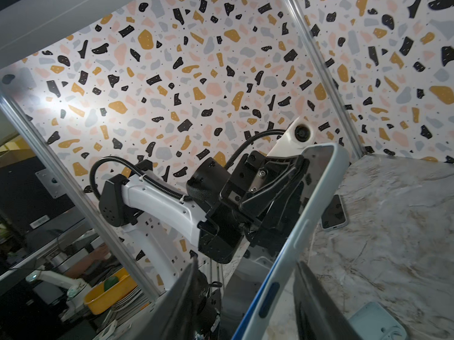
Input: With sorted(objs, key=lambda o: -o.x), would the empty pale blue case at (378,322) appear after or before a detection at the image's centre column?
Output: Before
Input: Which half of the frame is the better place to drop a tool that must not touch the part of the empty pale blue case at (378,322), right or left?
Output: Left
